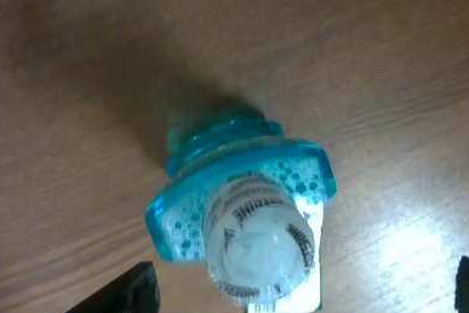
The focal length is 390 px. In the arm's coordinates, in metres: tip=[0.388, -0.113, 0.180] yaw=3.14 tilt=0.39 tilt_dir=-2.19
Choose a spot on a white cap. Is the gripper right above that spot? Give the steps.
White cap: at (252, 242)
Where the gripper would land: (282, 263)
Gap right in the image ≈ -0.008 m
Gap up in the image ≈ 0.007 m
Image right, in the arm's axes = (cos(yaw), sin(yaw)) = (cos(3.14), sin(3.14)) = (-1.000, 0.002)
Image up, in the arm's axes = (-sin(yaw), cos(yaw)) = (-0.002, -1.000)
Move = gap right * image right + gap up * image up = -0.008 * (-1.000, 0.002) + 0.007 * (-0.002, -1.000) = (0.008, -0.007) m
Goal = tip + move = (0.388, -0.113) + (0.008, -0.007) = (0.396, -0.120) m
Length of the move = sqrt(0.008^2 + (-0.007)^2) = 0.011 m
Lined up (within 0.02 m)? 0.011 < 0.02, so yes
